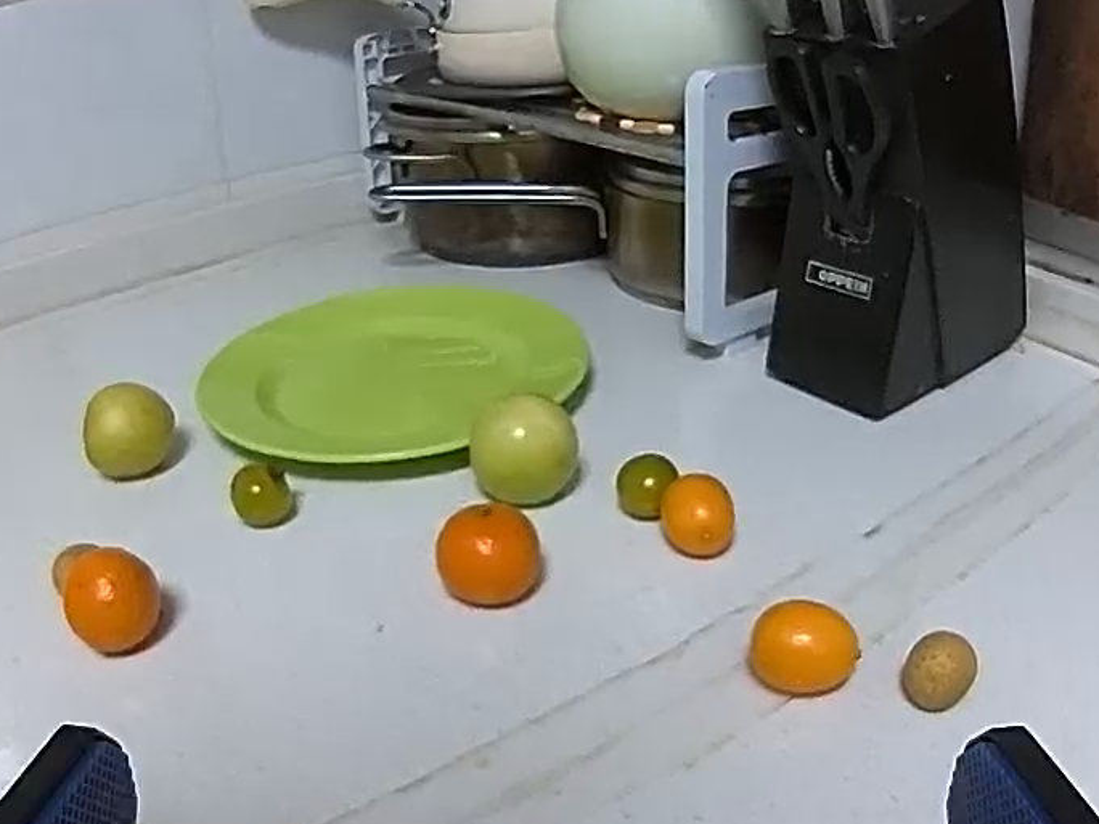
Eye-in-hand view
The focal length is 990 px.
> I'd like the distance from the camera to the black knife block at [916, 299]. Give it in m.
0.480 meters
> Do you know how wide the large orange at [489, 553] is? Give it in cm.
4.1 centimeters
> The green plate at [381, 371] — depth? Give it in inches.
22.4 inches
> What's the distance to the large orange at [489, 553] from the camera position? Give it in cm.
37.3 centimeters
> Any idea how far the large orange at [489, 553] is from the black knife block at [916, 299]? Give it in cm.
26.3 centimeters
